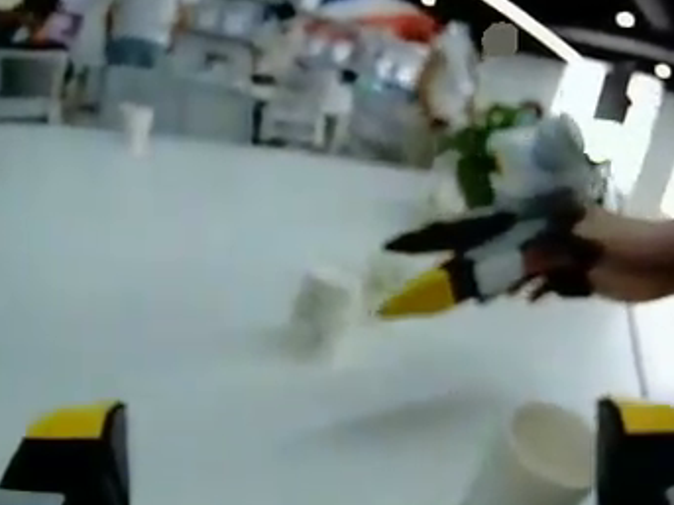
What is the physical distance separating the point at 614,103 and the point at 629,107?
122 mm

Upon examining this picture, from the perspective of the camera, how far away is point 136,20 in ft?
6.114

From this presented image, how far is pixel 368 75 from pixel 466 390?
17.153 feet

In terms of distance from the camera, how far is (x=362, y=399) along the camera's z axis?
1.158 ft

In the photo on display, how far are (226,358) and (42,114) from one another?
6.871ft

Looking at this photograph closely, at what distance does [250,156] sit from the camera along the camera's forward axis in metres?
1.057

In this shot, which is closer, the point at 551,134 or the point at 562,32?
the point at 551,134

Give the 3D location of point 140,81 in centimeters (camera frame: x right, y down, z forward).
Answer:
(-53.6, -45.2, 97.4)

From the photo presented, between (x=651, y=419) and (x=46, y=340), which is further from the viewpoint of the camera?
(x=46, y=340)

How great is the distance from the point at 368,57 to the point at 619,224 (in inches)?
211.10

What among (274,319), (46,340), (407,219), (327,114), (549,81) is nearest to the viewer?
(46,340)

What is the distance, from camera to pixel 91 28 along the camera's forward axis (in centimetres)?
246.8

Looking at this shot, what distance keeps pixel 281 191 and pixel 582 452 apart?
28.93 inches

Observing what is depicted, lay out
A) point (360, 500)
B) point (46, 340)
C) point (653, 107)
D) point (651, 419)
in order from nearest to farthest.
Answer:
point (651, 419) → point (360, 500) → point (46, 340) → point (653, 107)

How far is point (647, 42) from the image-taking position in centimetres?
328.0

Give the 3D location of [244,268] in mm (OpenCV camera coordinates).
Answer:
(-115, 20, 516)

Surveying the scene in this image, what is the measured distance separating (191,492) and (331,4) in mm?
5662

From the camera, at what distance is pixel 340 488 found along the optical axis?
0.261 metres

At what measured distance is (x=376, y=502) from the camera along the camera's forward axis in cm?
25.6

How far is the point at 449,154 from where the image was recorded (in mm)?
920

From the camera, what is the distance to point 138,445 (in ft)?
0.802

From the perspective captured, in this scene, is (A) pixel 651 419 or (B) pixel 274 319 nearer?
(A) pixel 651 419

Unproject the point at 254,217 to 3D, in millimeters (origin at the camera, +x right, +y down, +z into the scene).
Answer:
(-135, -57, 678)
